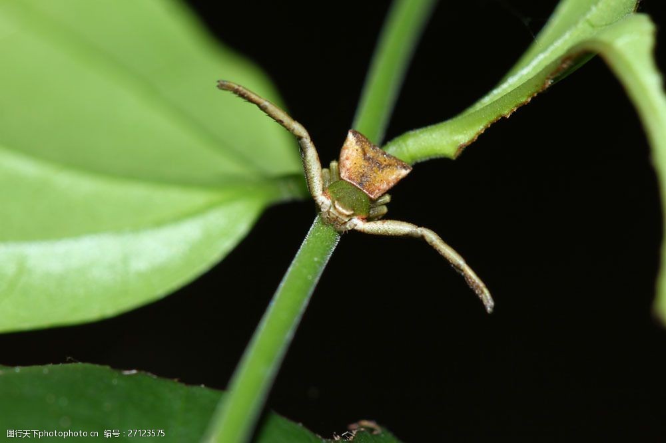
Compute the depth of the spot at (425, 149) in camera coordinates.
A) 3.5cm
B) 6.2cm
B)

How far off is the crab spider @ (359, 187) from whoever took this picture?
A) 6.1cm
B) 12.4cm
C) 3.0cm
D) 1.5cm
A)

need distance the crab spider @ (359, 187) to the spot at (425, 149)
0.5cm

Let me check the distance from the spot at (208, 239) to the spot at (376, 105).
1.5cm

